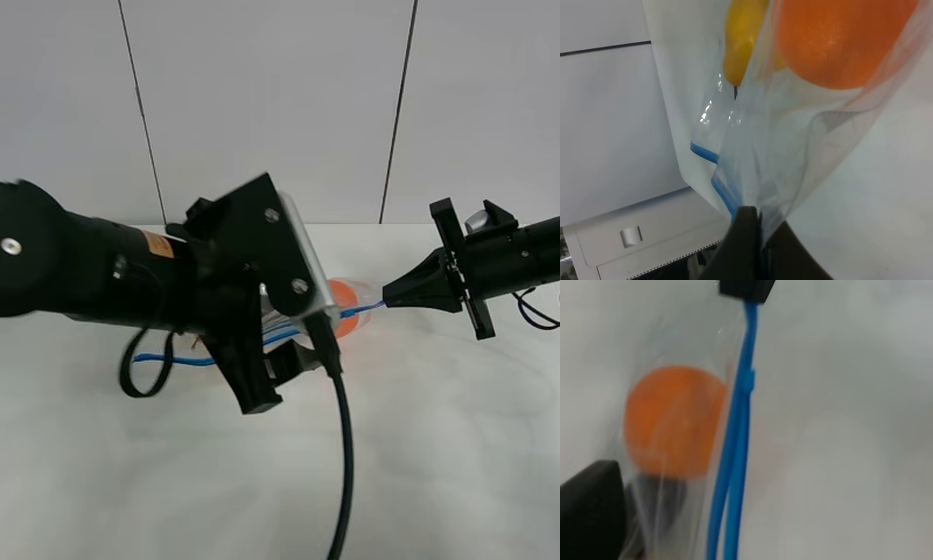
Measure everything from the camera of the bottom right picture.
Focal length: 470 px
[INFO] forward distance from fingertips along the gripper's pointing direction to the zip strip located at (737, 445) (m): 0.23
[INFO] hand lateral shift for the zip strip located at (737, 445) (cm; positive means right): -4
